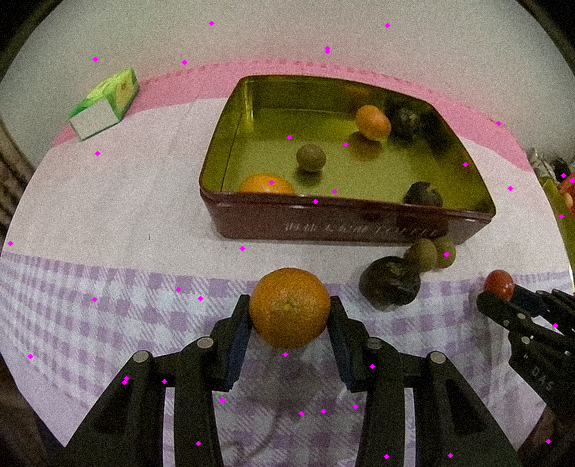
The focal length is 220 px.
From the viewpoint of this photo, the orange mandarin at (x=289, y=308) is 3.8 inches away.
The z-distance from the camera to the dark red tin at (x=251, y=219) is 5.3 inches.
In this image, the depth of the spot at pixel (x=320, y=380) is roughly 4.7 inches.
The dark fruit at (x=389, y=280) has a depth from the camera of 4.8 inches.
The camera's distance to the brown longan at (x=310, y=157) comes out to 6.7 inches.
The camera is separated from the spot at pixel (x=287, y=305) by 3.8 inches.
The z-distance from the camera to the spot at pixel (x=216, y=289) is 5.6 inches.
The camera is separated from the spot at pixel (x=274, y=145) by 8.0 inches.
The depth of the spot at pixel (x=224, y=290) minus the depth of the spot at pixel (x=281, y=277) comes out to 1.5 inches.
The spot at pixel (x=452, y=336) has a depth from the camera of 5.1 inches.
